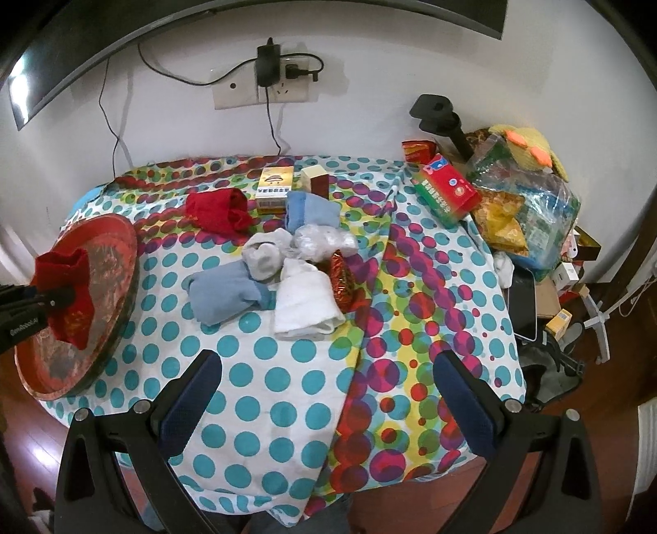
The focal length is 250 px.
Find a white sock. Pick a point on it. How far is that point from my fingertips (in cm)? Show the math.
Where the fingertips would meet: pixel (329, 348), depth ~ 12.9 cm
White sock: pixel (304, 304), depth ~ 22.5 cm
Ahead = object depth - fingertip depth = 22.5 - 12.9 = 9.6 cm
Right of the fingertips ~ -2.2 cm
Down from the fingertips ~ -1.4 cm
Straight-line distance = sqrt(ahead**2 + right**2 + down**2) = sqrt(9.6**2 + (-2.2)**2 + (-1.4)**2) = 9.9 cm
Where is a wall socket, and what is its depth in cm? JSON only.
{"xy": [259, 92], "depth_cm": 33.4}
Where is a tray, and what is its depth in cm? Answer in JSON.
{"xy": [123, 247], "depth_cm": 30.8}
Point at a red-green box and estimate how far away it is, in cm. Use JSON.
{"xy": [446, 193], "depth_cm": 33.5}
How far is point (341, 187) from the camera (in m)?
0.393
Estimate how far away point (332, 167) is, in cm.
43.0
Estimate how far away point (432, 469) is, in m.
0.172
